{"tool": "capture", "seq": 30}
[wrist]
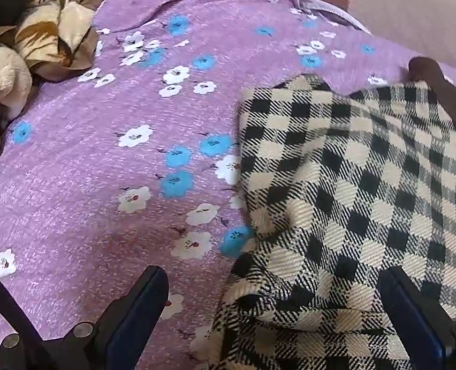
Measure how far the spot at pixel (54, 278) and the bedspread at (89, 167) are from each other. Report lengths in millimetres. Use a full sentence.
The estimated distance from the bedspread at (89, 167) to the spot at pixel (54, 278) is 85 millimetres.
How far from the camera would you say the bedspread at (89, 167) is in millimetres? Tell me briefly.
The bedspread at (89, 167) is at a depth of 200 millimetres.
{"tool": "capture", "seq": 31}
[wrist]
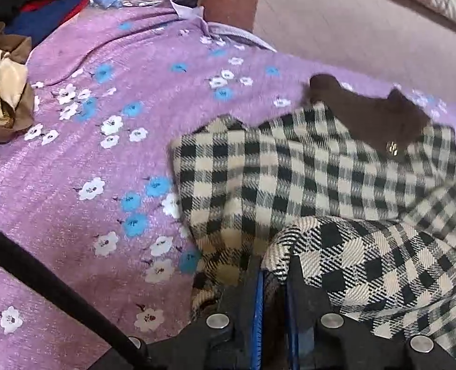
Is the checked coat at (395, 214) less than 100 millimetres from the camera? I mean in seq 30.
nope
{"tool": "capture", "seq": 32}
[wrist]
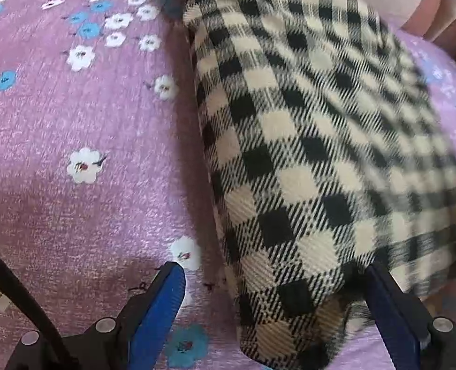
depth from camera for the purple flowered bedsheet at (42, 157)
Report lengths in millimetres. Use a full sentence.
The estimated depth of the purple flowered bedsheet at (42, 157) from the camera is 148 millimetres.
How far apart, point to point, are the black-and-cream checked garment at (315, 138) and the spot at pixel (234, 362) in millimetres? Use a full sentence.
The direct distance between the black-and-cream checked garment at (315, 138) and the spot at pixel (234, 362) works out to 121 millimetres.
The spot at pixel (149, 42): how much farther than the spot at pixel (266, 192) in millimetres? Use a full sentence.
The distance from the camera to the spot at pixel (149, 42) minus the distance to the spot at pixel (266, 192) comes out to 98 millimetres.
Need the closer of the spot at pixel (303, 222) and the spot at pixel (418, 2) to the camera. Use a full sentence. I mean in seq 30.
Looking at the spot at pixel (303, 222) and the spot at pixel (418, 2), what sits nearer the lens is the spot at pixel (303, 222).
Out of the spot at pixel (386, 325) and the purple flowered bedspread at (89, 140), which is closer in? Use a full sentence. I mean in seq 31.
Of the purple flowered bedspread at (89, 140) and the spot at pixel (386, 325), the one nearer the lens is the spot at pixel (386, 325).
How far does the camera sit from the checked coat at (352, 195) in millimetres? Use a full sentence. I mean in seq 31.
The photo places the checked coat at (352, 195) at a depth of 265 millimetres.
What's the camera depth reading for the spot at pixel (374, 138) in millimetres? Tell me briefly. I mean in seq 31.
The spot at pixel (374, 138) sits 312 millimetres from the camera.
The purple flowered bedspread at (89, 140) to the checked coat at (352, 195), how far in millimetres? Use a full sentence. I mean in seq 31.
A string stretched from the purple flowered bedspread at (89, 140) to the checked coat at (352, 195) would measure 279 millimetres.
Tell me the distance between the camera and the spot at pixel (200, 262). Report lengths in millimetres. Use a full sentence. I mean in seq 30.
Measured from the camera, the spot at pixel (200, 262) is 163 millimetres away.
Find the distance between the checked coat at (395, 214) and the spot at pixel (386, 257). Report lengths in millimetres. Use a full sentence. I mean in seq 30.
As the crow flies, the checked coat at (395, 214) to the spot at pixel (386, 257) is 28 millimetres.
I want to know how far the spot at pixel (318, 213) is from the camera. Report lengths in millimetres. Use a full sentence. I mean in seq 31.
The distance from the camera to the spot at pixel (318, 213) is 240 millimetres.
